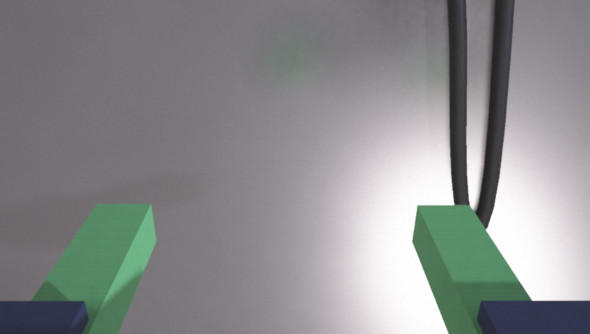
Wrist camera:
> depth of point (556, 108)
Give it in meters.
0.159 meters.
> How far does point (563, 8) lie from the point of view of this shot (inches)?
5.7 inches.
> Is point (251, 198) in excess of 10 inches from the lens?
No.
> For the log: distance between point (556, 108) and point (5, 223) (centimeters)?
24.2 centimeters.
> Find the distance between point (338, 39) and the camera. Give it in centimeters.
16.3 centimeters.
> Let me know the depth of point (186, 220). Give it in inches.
8.2 inches.
